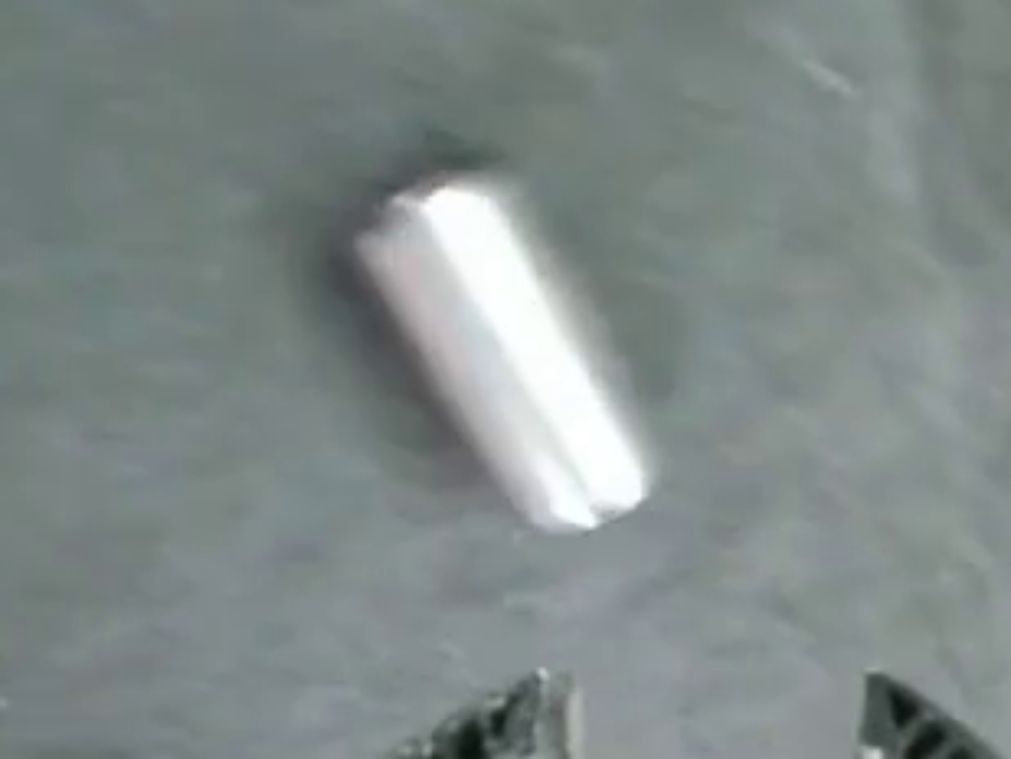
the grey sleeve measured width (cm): 2.1
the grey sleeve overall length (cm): 4.8
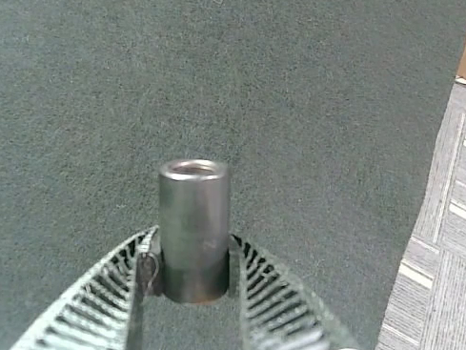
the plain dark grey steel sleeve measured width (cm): 1.9
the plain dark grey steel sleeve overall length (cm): 4.0
